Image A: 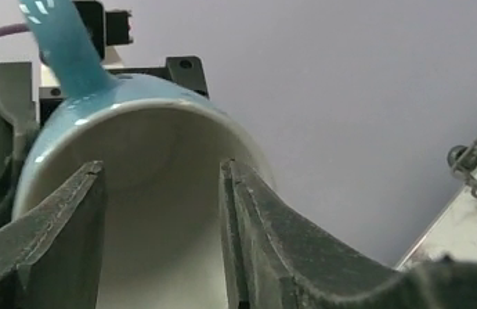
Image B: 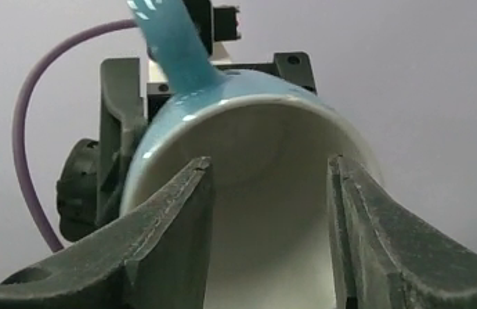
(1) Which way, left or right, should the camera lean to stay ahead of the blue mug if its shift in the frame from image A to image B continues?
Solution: right
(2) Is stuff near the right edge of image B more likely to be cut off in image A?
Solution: no
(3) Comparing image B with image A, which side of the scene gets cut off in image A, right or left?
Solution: left
